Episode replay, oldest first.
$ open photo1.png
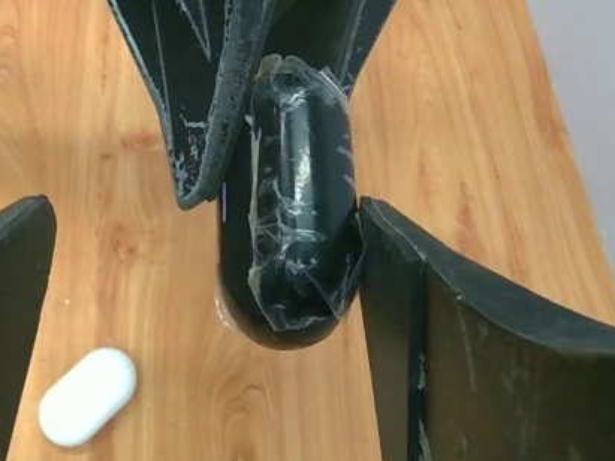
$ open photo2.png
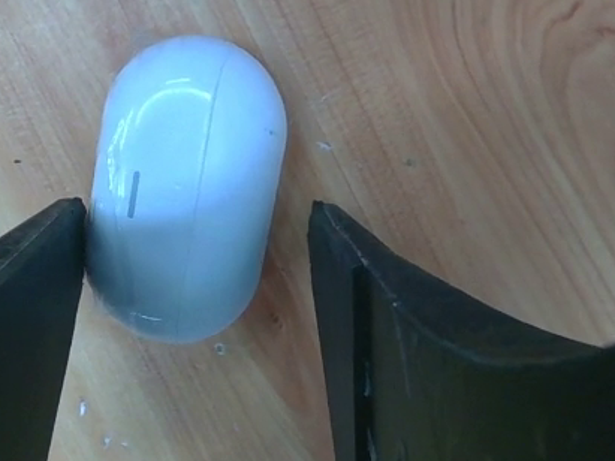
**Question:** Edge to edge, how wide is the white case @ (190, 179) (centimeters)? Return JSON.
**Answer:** {"answer_cm": 3.8}

